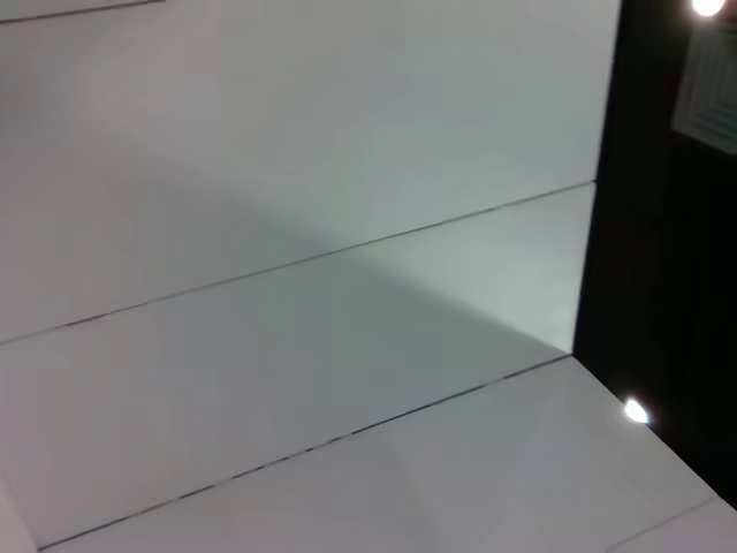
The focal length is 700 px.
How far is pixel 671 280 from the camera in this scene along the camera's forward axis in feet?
6.885

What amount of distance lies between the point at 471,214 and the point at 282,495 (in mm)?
551

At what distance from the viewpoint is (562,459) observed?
118.0 centimetres

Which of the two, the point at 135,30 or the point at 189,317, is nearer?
the point at 135,30

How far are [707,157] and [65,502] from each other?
1765mm

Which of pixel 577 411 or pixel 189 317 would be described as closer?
pixel 189 317

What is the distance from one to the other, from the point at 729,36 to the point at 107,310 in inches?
64.46

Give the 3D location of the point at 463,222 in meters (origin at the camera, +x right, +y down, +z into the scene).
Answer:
(0.164, -0.094, 1.126)

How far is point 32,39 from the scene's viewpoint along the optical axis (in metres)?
0.782

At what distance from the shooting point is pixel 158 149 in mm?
889

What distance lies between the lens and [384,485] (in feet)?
3.792

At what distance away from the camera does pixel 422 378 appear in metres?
1.250

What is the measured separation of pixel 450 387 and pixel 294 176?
0.529 meters

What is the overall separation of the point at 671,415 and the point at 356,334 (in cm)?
150.1

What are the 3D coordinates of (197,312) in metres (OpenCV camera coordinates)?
(-0.239, 0.046, 1.023)

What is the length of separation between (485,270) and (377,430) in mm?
343

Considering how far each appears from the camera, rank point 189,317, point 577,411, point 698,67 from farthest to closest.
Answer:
point 698,67 → point 577,411 → point 189,317

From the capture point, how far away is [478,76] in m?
1.013

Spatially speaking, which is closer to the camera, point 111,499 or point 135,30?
point 135,30

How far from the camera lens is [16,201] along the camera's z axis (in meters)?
0.858

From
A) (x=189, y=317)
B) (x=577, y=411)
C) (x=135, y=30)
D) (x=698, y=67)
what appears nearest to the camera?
(x=135, y=30)

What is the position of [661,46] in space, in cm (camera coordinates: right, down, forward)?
(81.6, -64.0, 192.9)

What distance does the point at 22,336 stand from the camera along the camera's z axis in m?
0.941
